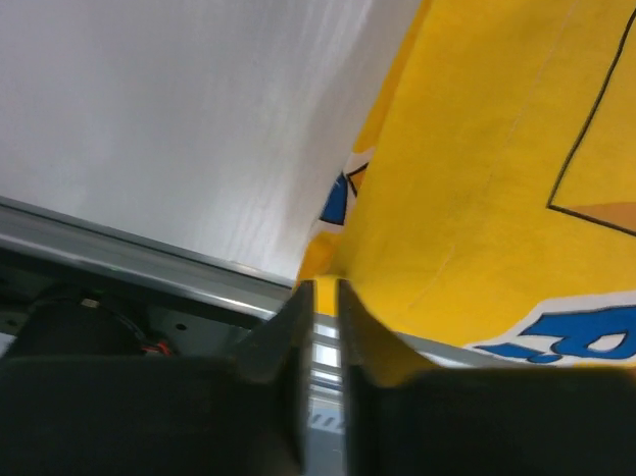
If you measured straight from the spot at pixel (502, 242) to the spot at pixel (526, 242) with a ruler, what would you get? about 10 millimeters
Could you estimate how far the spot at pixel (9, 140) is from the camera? about 177 millimeters
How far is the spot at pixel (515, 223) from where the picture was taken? about 164 millimeters
